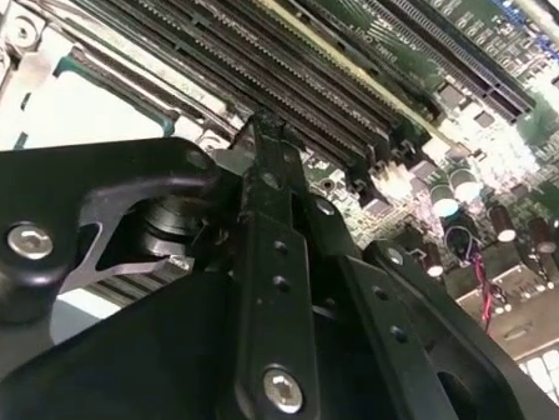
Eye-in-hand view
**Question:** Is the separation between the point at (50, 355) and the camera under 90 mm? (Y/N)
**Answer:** Y

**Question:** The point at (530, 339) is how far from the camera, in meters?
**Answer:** ~0.186 m

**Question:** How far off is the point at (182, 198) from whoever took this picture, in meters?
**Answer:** ~0.105 m

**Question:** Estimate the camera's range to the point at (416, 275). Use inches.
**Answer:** ~4.6 in

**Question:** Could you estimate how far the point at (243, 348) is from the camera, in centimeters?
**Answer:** ~6.8 cm

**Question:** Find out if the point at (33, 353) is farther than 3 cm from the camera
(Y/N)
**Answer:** Y

